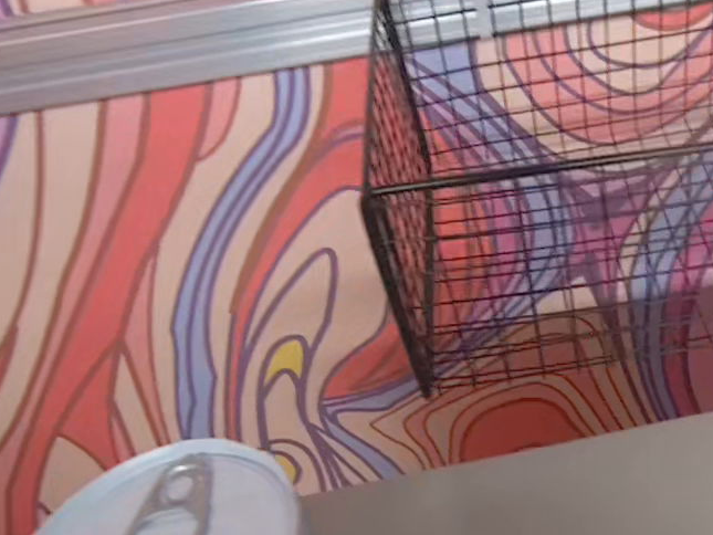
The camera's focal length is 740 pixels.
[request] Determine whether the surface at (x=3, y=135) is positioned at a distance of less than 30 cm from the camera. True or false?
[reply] false
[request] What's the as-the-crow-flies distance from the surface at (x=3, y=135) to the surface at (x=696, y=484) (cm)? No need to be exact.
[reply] 38 cm
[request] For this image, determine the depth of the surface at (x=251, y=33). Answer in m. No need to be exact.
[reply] 0.36 m
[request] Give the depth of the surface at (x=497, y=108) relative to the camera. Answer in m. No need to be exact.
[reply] 0.41 m
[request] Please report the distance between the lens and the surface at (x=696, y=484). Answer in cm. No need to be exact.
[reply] 23 cm
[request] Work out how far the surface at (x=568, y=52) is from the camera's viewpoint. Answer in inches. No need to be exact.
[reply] 15 in
